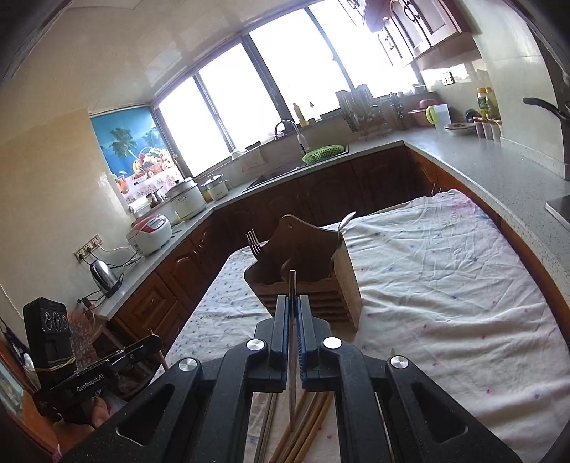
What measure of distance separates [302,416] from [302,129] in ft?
5.958

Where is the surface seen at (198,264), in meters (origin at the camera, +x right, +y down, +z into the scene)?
(-0.607, 0.133, 1.378)

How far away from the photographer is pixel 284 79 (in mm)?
1570

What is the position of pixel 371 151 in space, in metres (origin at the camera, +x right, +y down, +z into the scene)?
(0.474, -0.538, 1.128)

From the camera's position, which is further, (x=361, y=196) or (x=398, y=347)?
(x=361, y=196)

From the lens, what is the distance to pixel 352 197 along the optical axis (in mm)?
1320

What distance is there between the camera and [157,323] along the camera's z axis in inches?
38.89

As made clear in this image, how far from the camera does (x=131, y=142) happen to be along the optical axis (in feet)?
5.270

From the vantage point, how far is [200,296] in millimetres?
1323

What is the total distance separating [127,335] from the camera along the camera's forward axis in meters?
0.821

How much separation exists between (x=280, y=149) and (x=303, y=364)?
188.8 cm

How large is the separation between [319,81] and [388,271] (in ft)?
6.093

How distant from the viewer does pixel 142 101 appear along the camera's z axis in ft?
5.562

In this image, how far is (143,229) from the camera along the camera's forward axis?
3.762 feet

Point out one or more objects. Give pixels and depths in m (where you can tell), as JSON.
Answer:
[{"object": "slatted brown wooden utensil holder", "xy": [306, 271], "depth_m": 0.312}, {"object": "thin pale stick-like utensil", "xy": [292, 342]}, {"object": "silver metal fork", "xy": [254, 242], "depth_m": 0.360}, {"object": "silver metal spoon", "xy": [346, 220]}]

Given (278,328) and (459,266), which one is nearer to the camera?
(278,328)

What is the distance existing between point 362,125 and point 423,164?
2.313ft
